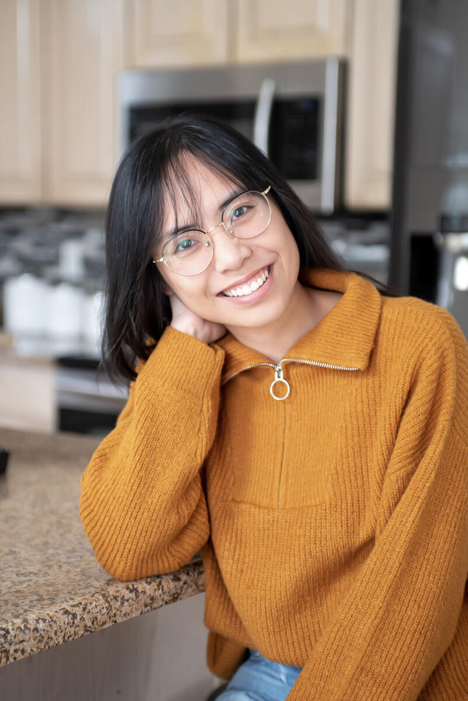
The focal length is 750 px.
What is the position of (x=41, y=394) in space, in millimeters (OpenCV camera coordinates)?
(-802, 183, 3150)

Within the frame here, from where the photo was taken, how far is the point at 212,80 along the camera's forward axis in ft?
9.02

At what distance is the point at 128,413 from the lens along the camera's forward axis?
3.76 ft

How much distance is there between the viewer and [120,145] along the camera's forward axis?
10.2 ft

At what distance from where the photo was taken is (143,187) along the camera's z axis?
42.3 inches

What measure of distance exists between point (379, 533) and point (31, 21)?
2997 mm

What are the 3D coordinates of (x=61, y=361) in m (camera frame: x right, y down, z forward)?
(-0.71, 0.04, 3.09)

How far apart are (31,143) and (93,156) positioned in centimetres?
35

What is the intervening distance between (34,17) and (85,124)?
0.52 metres

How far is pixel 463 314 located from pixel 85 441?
3.69 ft

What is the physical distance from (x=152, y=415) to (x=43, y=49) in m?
2.69

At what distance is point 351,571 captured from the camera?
1006 mm

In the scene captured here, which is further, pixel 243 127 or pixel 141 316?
pixel 243 127

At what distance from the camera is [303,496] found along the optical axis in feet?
3.40

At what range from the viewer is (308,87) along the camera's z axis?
2.57 m

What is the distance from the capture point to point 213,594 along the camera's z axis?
1084 millimetres

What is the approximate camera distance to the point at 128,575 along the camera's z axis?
96cm

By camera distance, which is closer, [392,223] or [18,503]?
[18,503]

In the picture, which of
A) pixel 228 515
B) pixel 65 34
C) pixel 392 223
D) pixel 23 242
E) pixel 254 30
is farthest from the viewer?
pixel 23 242

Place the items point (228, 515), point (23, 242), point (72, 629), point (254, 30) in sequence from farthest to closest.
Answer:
point (23, 242) > point (254, 30) > point (228, 515) > point (72, 629)

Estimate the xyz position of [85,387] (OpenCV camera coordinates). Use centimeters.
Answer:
(-59, 15, 302)

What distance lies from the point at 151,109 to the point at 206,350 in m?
2.05
